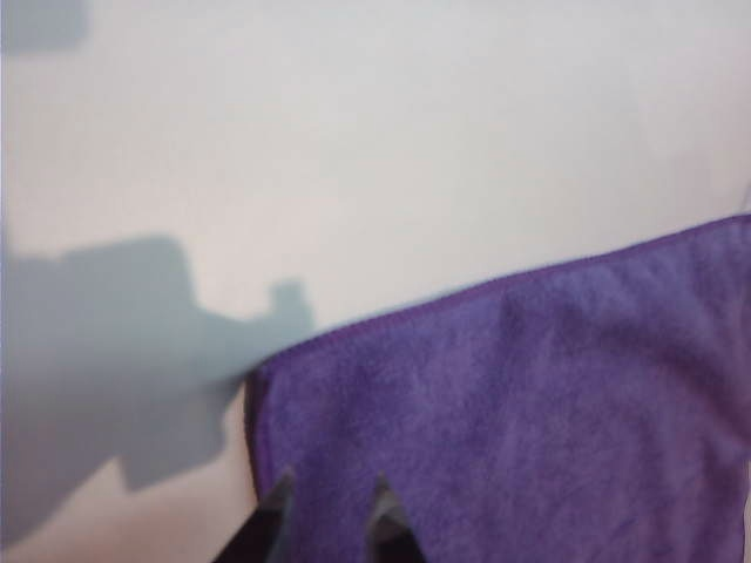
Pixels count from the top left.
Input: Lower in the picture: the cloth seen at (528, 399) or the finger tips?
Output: The finger tips.
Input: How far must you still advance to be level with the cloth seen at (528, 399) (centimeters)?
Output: 9.5 cm forward.
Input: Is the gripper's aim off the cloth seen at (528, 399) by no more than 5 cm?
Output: No
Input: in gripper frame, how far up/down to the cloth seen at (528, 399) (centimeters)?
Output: 6.1 cm down.
